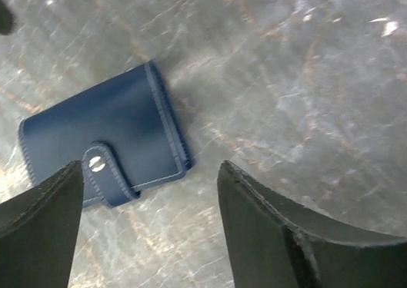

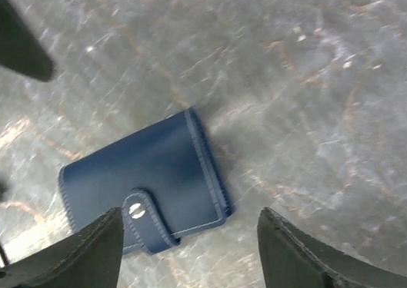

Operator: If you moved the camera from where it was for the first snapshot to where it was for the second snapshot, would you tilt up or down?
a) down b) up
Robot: b
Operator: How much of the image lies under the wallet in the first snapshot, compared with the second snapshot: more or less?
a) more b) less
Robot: a
